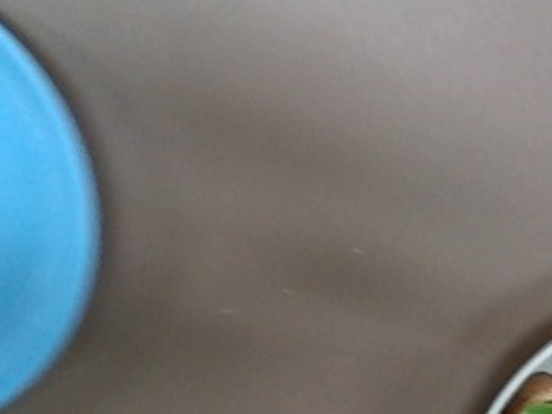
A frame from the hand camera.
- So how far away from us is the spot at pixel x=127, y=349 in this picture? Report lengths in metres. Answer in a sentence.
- The spot at pixel x=127, y=349 sits about 0.372 m away.
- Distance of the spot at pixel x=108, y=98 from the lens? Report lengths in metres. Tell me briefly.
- Somewhere near 0.343 m.
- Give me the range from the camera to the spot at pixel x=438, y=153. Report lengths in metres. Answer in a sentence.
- The camera is 0.348 m from the spot at pixel x=438, y=153.
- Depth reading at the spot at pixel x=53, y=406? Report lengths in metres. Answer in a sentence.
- That's 0.380 m.
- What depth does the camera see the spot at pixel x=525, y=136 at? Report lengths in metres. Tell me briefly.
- Roughly 0.345 m from the viewpoint.
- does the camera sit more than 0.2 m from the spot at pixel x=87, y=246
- yes
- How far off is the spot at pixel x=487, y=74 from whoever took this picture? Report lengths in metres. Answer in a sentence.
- It's 0.338 m away.
